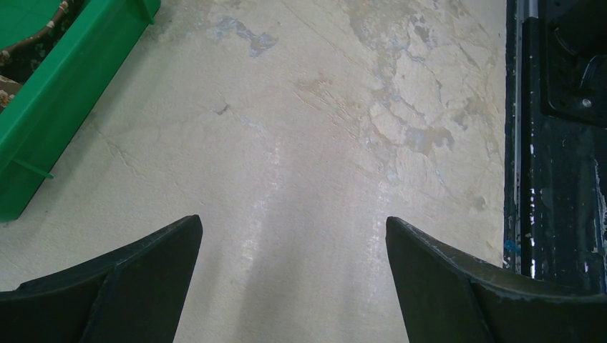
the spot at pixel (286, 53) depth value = 0.29 metres
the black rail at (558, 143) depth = 0.29 metres
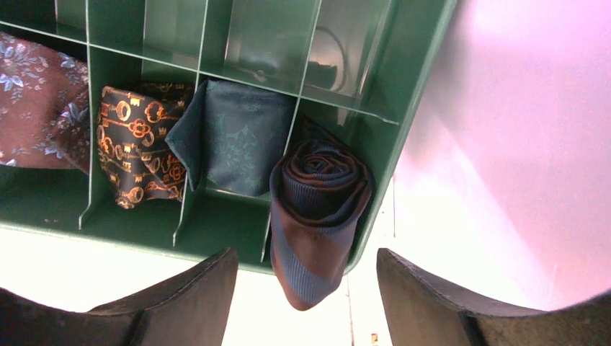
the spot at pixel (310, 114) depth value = 0.26 metres
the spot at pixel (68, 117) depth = 0.17 metres
